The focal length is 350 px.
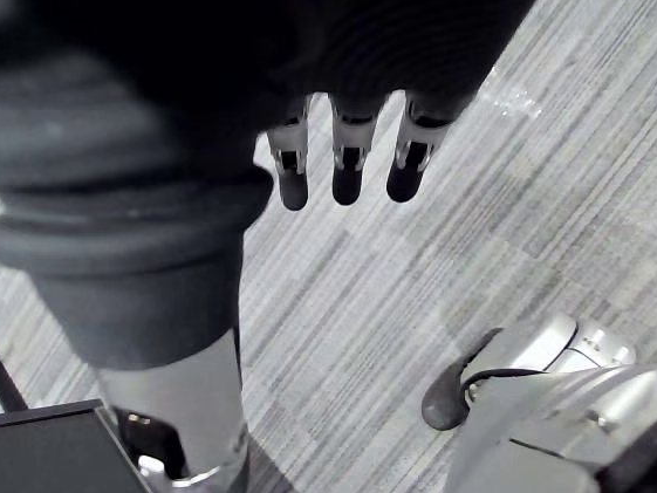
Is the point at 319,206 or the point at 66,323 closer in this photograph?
the point at 66,323

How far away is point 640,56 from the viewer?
512 mm

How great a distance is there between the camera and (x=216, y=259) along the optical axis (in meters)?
0.066

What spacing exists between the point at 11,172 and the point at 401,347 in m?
0.591

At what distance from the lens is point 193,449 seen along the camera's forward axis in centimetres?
9.1

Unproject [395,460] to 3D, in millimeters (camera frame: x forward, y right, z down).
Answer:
(562, 106, 345)

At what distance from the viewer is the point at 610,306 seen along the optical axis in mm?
491

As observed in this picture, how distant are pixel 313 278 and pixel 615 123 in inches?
20.54

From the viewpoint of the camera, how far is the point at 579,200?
0.520 meters

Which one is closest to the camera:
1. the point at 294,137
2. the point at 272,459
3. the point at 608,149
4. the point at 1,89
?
the point at 1,89

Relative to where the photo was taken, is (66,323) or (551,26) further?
(551,26)

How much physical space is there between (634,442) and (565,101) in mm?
528

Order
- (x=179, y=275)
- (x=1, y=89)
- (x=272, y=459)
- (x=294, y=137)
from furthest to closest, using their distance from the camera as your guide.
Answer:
(x=272, y=459) → (x=294, y=137) → (x=179, y=275) → (x=1, y=89)

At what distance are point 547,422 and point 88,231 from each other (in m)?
0.260

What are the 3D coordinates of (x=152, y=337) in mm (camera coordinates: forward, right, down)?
(68, -35, 18)

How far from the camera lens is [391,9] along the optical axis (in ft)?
0.193

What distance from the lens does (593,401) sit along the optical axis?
0.204 m

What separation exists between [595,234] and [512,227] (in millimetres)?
105

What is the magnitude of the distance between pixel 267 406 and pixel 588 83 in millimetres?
750

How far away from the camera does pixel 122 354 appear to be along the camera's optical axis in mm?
69

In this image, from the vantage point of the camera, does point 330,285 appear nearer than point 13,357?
Yes

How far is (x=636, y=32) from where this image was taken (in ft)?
1.697

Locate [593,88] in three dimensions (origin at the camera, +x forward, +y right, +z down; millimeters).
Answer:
(530, 388, -232)
